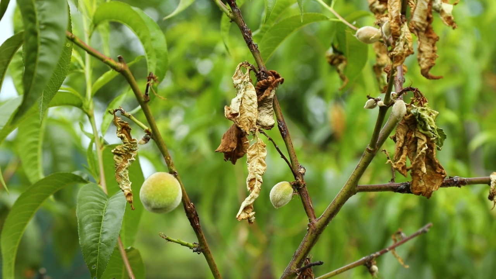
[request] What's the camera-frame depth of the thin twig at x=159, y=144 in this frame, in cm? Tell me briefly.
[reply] Approximately 50.0 cm.
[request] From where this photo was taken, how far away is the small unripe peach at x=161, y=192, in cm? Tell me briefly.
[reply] Around 50.6 cm.
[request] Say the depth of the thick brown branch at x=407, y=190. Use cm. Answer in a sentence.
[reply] It's 49.9 cm away.
